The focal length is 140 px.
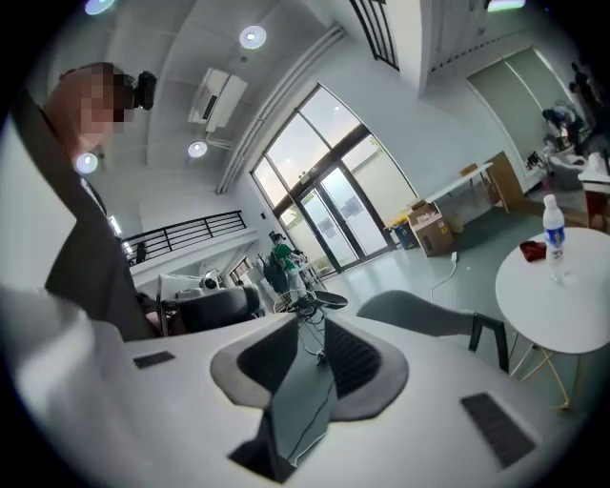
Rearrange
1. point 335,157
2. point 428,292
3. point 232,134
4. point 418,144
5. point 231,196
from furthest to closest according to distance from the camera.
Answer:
point 231,196, point 232,134, point 335,157, point 418,144, point 428,292

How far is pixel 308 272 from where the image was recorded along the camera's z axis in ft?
11.178

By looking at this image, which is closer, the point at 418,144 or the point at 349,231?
the point at 418,144

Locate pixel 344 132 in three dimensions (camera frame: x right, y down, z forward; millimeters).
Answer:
(774, -2467, 2664)

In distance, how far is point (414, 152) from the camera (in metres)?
1.916

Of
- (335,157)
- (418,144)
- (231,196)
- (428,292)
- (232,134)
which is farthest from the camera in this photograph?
(231,196)

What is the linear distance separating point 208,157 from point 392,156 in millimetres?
5120

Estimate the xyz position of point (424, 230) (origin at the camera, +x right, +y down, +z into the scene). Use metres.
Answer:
(1.605, -0.189, 1.692)

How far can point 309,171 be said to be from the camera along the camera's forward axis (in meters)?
3.238

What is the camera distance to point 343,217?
10.770ft

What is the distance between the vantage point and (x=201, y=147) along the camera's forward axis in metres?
2.667

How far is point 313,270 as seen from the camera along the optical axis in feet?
11.729

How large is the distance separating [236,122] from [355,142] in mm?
3377

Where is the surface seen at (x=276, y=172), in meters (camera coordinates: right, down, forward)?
(-0.920, -2.028, 3.771)

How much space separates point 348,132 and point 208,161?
4356mm

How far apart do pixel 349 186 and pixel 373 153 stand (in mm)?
856

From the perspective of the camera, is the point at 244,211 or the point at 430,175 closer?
the point at 430,175

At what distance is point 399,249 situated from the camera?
2735 millimetres

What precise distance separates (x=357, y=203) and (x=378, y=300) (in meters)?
2.903

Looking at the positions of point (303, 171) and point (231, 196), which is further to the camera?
point (231, 196)

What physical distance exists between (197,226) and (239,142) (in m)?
2.637

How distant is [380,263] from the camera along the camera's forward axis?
271.3 cm

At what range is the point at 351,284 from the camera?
2.636m
